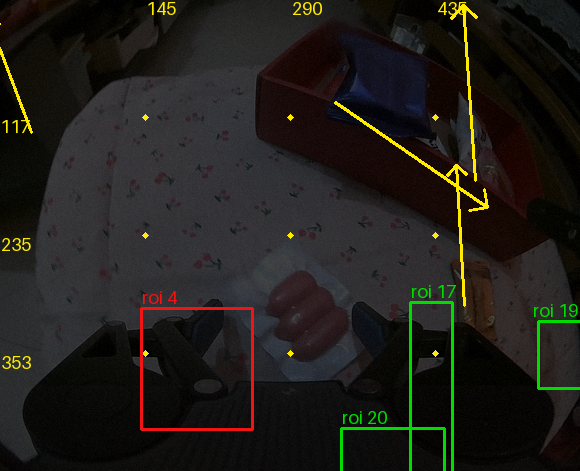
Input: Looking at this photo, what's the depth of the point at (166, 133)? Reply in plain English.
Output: 222 millimeters or so.
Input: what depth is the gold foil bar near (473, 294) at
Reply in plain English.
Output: About 194 millimeters from the camera.
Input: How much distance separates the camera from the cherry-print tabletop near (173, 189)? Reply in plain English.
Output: I'd estimate 202 millimeters.
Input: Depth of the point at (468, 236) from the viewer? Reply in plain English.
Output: It's 218 millimeters away.
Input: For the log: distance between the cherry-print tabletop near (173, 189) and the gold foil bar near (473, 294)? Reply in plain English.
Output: I'd say 267 millimeters.
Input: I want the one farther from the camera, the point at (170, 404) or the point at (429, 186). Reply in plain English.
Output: The point at (429, 186) is farther.
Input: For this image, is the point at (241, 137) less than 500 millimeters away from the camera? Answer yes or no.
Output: yes
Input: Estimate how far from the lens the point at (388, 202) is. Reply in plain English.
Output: 226 millimeters, roughly.
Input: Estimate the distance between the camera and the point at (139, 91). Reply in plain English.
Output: 235 millimeters.
